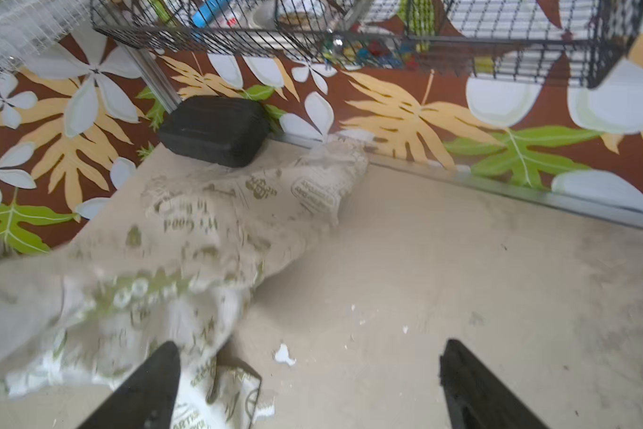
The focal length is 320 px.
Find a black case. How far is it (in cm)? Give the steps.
Location: (216, 129)
Opposite edges: (206, 161), (222, 97)
Apparent size = √((222 − 206)² + (161 − 97)²) = 66 px
Real size ≈ 14.6 cm
Distance from the camera = focal length × real size / apparent size = 320 × 14.6 / 66 = 70.8 cm
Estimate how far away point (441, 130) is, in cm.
49.6
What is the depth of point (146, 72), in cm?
80.1
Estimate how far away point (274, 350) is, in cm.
43.4
